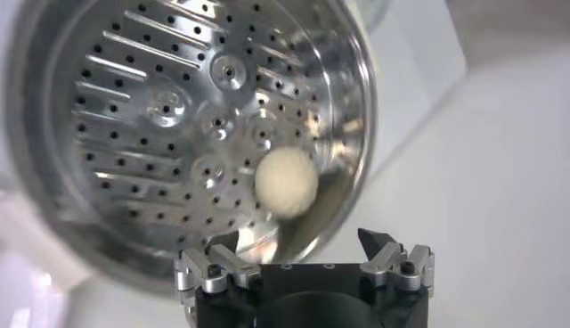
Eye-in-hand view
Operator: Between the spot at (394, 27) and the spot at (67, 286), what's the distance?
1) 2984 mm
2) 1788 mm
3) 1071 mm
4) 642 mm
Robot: 4)
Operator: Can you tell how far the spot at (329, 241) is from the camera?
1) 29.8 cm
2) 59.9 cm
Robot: 1)
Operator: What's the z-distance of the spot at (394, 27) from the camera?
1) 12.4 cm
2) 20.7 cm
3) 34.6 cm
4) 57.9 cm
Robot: 4)
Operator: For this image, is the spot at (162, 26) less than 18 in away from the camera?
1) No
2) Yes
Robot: 2)
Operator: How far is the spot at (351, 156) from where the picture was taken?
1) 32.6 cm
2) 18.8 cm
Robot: 1)
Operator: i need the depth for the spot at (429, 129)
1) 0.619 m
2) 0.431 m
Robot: 1)
